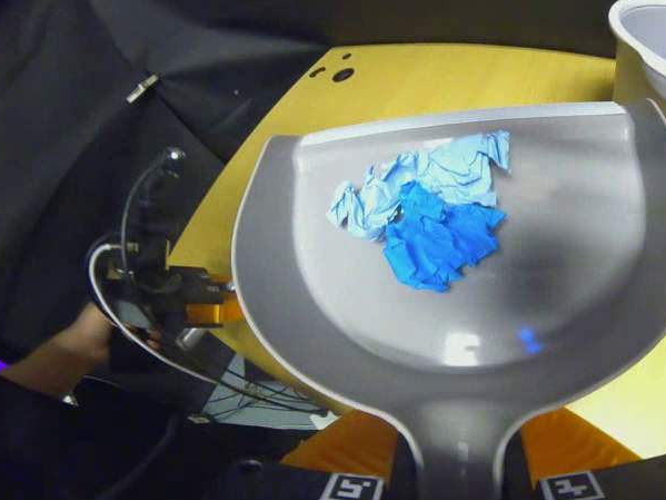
- Need the farther of point 302,310 and point 569,467 from the camera. Answer in JSON.
- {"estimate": "point 302,310"}
- farther from camera: point 364,421 than point 320,293? Answer in JSON.
- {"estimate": false}
- Camera-to-point 504,321 range? Answer in cm. Answer in JSON.
- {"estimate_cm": 13.9}
- So how far away from us is point 569,310 in this picture? Answer in cm. Answer in JSON.
- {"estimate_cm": 12.6}
